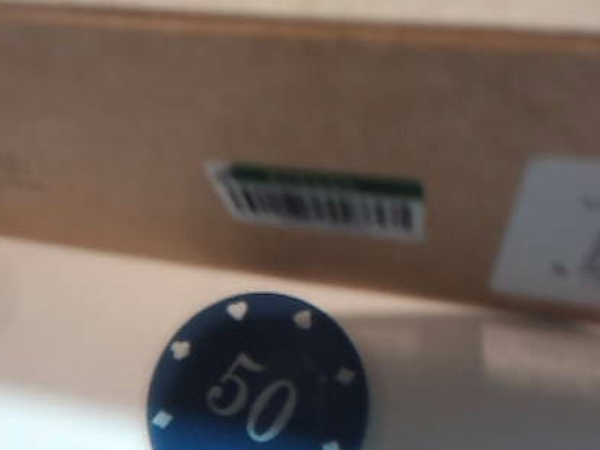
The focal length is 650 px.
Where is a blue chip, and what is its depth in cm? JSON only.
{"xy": [257, 399], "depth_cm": 11.1}
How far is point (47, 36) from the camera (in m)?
0.065
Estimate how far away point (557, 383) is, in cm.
10.5
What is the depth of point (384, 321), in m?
0.113
